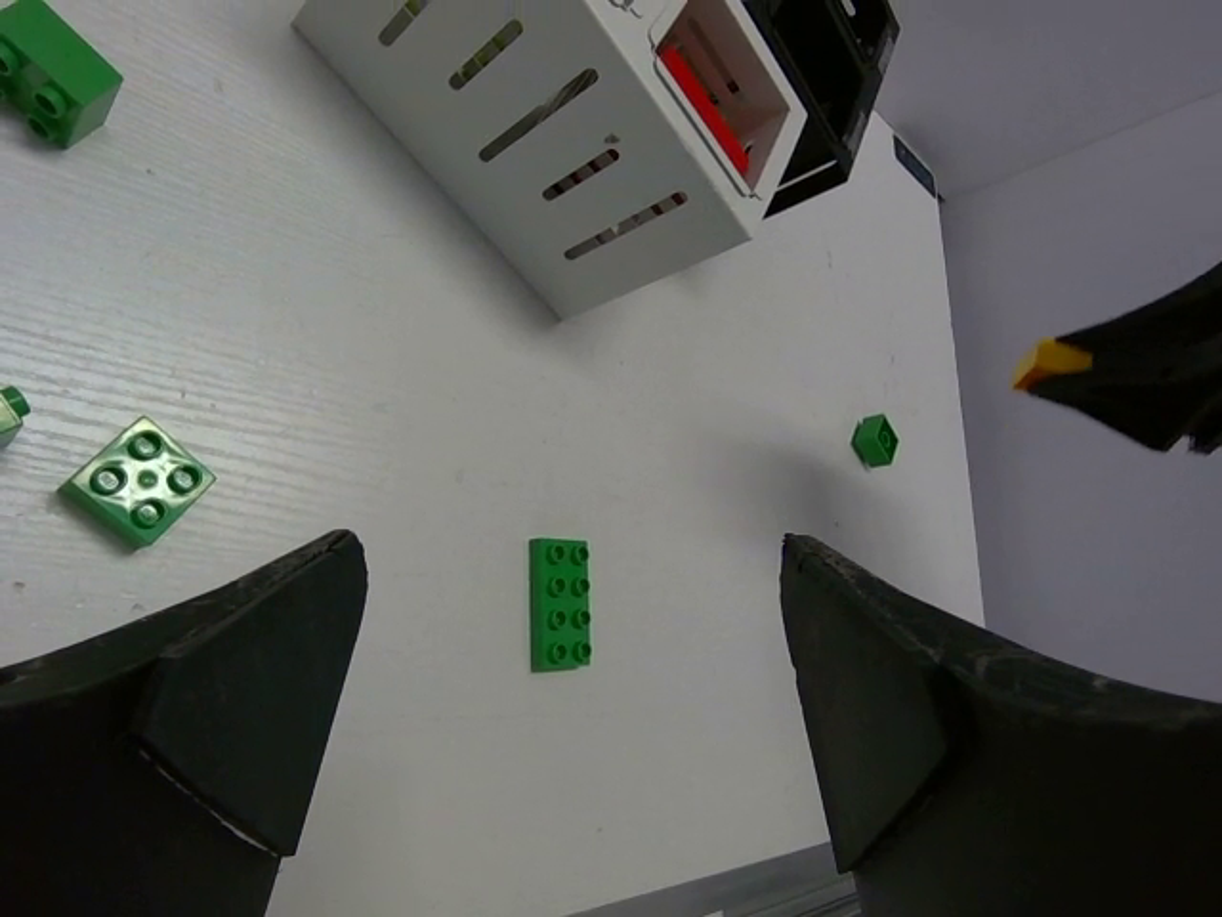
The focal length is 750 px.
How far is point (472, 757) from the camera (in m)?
0.336
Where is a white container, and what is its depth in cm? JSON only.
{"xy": [545, 113], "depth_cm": 31.7}
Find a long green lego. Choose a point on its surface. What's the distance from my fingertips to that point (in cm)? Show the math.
Where the fingertips would meet: pixel (569, 550), depth ≈ 14.9 cm
Long green lego: pixel (558, 562), depth ≈ 37.5 cm
Ahead = object depth - fingertip depth = 37.5 - 14.9 = 22.6 cm
Right of the fingertips ≈ -1.4 cm
Down from the fingertips ≈ 3.2 cm
Distance = √(ahead² + right² + down²) = √(22.6² + (-1.4)² + 3.2²) = 22.9 cm
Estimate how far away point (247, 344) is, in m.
0.297
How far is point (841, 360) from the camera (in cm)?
64.6
